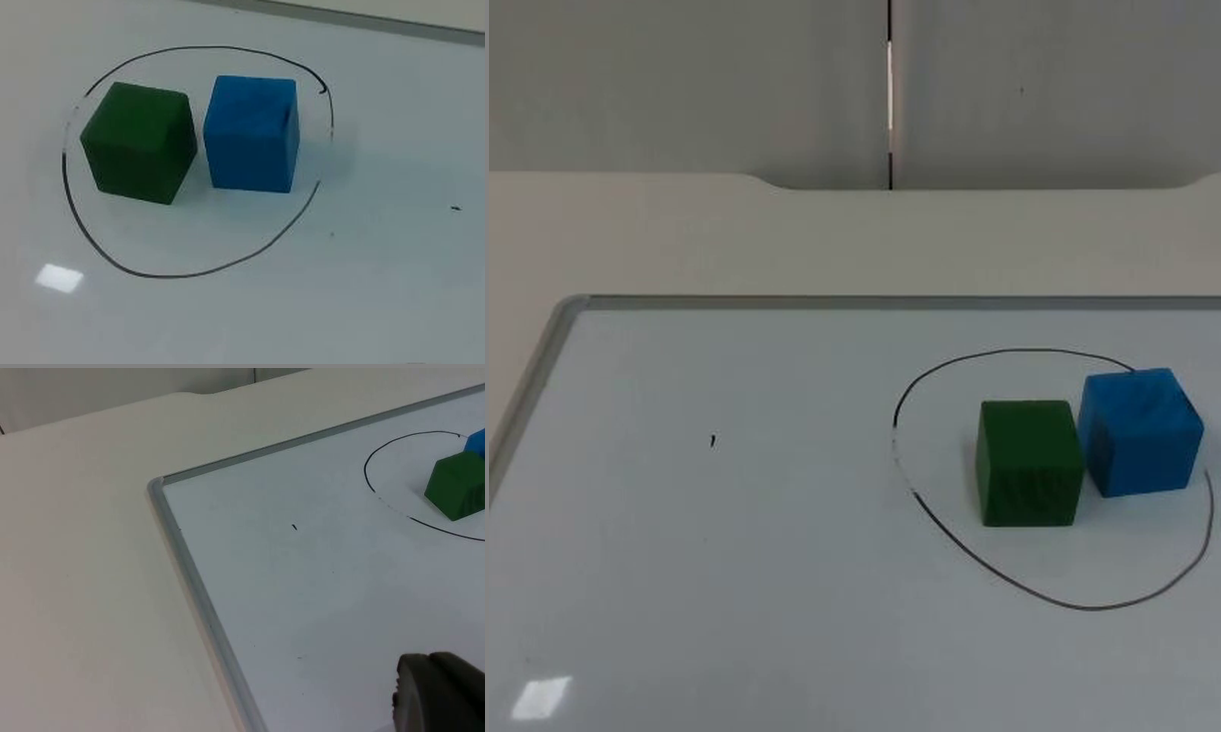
Along the camera's viewing axis, the blue cube at column 253, row 133 is 17.9 inches out.
The camera depth at pixel column 455, row 192 is 18.9 inches.
From the lens, the green cube at column 140, row 140 is about 18.2 inches away.
Of pixel column 383, row 124 and pixel column 429, row 6, the one sitting further away is pixel column 429, row 6.
Of pixel column 209, row 83 and pixel column 129, row 273, the camera is closer to pixel column 129, row 273.
The real-world distance between pixel column 383, row 124 and the green cube at column 140, row 140 is approximately 6.4 inches.
